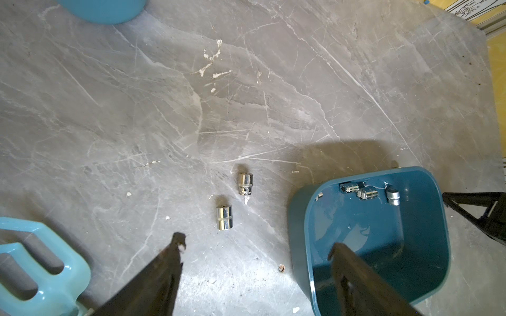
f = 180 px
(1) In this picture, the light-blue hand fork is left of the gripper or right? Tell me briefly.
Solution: Left!
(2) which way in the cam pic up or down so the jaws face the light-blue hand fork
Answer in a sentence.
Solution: Nudge it down.
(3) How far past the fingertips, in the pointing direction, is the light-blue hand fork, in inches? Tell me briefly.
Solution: Approx. 1.4 inches.
